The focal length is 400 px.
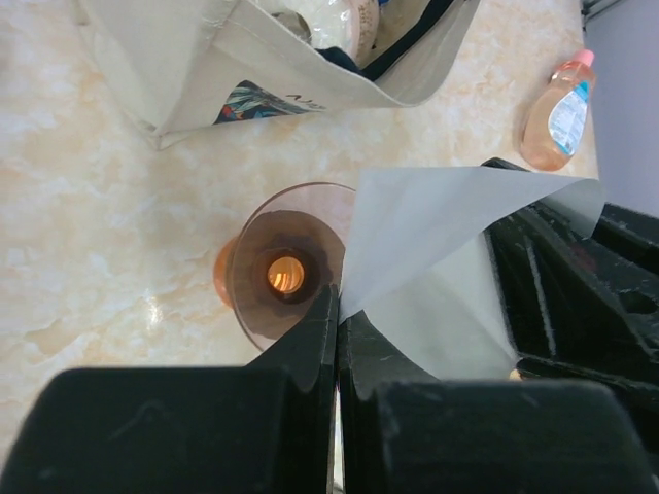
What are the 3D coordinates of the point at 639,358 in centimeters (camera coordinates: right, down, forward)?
(9.1, 3.3, 11.8)

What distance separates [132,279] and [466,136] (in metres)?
0.463

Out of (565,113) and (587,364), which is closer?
(587,364)

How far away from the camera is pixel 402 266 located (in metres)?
0.129

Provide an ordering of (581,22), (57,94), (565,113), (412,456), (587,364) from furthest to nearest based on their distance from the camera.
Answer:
1. (581,22)
2. (565,113)
3. (57,94)
4. (587,364)
5. (412,456)

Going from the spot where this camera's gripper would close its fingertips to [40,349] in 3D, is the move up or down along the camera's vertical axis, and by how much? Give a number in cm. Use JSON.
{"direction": "down", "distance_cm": 7.3}

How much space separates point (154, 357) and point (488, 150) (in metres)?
0.506

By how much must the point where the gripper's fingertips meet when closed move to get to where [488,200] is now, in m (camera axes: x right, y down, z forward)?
(0.055, -0.036, -0.004)

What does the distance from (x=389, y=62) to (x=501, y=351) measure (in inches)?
11.82

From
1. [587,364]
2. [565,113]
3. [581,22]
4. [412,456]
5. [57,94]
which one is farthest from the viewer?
[581,22]

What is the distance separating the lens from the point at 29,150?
0.368 metres

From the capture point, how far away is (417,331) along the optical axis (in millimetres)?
161

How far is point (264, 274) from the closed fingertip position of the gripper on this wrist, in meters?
0.166

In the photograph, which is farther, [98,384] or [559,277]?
[559,277]

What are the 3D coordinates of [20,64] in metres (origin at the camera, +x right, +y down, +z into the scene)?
(-0.292, -0.170, 0.369)

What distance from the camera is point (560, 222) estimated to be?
141 millimetres

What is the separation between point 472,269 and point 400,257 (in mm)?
52

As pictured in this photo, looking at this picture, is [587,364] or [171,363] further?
[171,363]

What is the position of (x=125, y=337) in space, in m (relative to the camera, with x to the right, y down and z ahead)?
(-0.204, 0.087, 0.388)

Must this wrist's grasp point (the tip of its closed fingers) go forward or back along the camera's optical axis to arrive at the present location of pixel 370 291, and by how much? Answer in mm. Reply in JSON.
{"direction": "back", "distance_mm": 25}

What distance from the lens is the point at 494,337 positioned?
0.167 m

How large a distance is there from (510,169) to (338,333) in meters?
0.104

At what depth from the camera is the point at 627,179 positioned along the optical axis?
2.255 feet

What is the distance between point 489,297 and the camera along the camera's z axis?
0.169 metres

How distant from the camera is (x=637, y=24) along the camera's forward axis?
660 millimetres

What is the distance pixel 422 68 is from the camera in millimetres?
309

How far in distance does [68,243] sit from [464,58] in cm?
55.1
